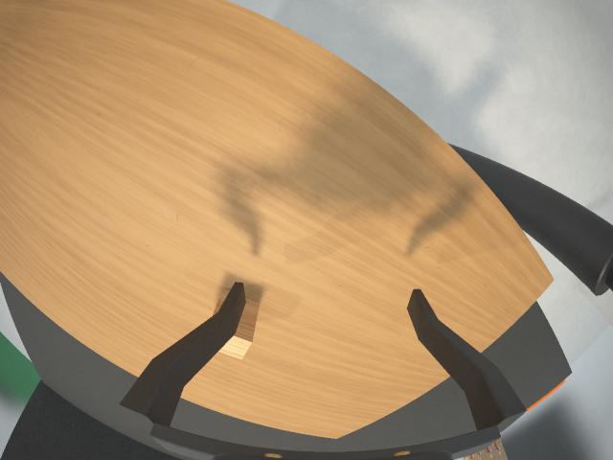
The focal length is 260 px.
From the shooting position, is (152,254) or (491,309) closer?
(152,254)

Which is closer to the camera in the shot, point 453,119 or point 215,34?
point 215,34

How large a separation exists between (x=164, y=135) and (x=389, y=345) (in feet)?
0.746

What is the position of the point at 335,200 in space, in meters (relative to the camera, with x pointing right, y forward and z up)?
(0.016, 0.141, 0.016)

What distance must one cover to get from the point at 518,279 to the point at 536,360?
262 millimetres

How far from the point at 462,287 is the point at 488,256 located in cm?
3.1

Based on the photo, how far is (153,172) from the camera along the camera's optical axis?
132 mm

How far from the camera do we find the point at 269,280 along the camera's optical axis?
0.166 m

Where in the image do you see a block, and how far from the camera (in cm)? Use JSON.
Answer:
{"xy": [243, 330], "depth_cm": 14.9}

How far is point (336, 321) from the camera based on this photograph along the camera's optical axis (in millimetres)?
184

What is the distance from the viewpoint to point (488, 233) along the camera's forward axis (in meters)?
0.151

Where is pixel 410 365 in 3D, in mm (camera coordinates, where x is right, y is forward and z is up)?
(103, 218, -134)

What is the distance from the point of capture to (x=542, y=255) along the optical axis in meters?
0.976

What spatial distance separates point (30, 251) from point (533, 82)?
4.571ft

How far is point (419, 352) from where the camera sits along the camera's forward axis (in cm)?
20.8

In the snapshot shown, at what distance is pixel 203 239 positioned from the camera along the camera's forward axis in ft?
0.498

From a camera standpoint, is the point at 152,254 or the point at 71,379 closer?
the point at 152,254

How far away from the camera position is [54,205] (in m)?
0.139
